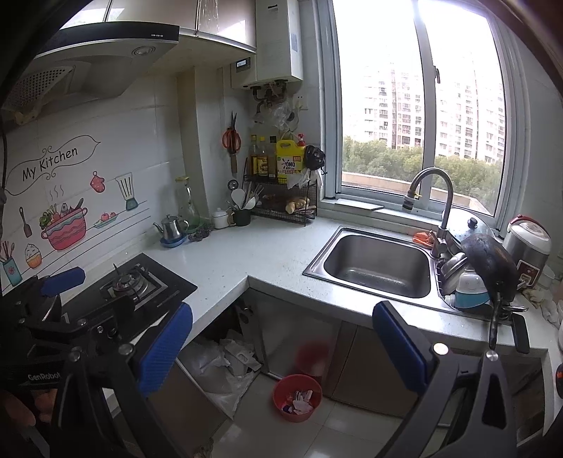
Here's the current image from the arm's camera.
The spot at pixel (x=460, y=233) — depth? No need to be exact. 25 in
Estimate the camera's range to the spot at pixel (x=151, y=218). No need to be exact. 33 in
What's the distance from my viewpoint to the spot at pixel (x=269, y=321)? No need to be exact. 29 in
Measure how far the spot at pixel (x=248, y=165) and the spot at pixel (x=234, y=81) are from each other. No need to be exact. 18 in
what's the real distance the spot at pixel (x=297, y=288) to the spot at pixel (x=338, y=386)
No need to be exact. 22 in
